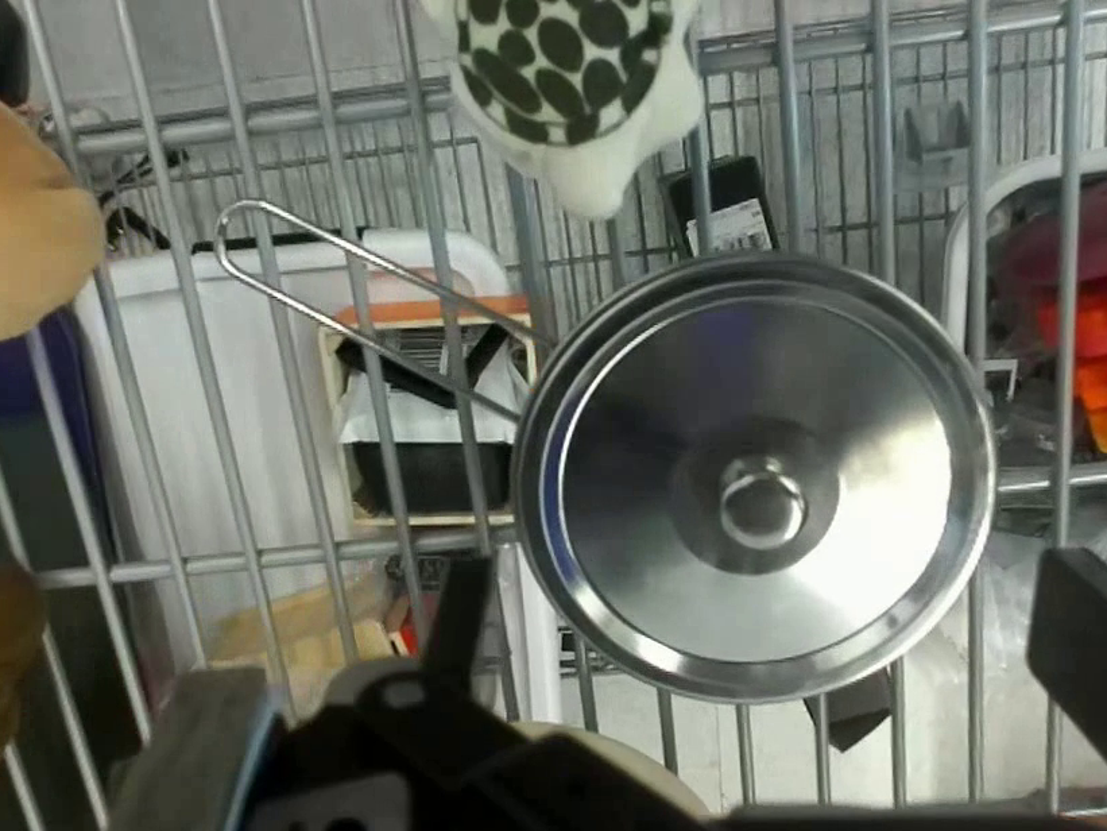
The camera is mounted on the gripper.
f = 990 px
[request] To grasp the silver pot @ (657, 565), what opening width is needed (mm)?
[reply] Approx. 97 mm.
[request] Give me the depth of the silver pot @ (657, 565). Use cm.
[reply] Approx. 20.8 cm.
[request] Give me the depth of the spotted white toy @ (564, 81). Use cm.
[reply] Approx. 18.6 cm.
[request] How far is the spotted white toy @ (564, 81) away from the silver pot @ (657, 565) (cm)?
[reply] Approx. 9.7 cm.
